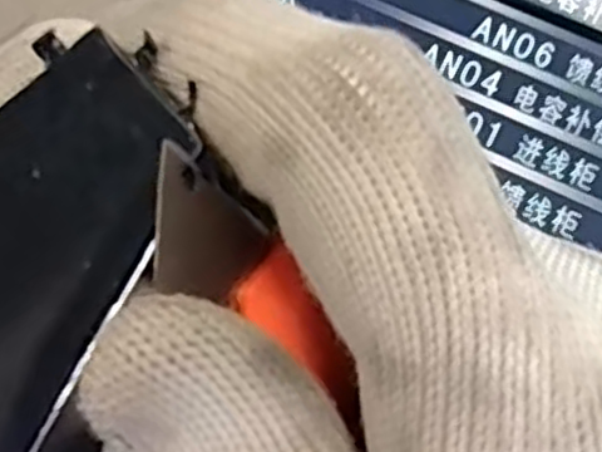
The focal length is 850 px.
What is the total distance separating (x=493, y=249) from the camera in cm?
9.0

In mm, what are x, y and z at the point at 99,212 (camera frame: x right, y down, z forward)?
(-23, -2, 101)

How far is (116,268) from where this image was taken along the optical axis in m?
0.100

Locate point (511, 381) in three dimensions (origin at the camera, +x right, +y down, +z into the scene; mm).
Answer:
(22, 16, 87)

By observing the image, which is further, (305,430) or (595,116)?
(595,116)

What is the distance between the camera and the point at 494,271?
0.292 ft

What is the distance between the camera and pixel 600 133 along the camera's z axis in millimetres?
971

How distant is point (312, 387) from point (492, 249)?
2.8cm

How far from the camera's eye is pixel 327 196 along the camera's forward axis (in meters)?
0.092

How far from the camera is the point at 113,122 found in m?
0.103

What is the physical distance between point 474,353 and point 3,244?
5.5 centimetres

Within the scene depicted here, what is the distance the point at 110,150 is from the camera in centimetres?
10.3

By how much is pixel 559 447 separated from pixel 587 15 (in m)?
1.010

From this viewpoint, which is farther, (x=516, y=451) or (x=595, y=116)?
(x=595, y=116)

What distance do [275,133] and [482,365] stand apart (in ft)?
0.109

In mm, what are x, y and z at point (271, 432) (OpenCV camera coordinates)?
(-3, 23, 97)

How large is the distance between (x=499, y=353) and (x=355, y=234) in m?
0.020

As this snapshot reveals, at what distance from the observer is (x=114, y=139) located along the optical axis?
10.3cm

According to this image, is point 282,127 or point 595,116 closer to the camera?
point 282,127

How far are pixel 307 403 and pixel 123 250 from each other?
28mm

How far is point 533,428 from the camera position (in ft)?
0.284
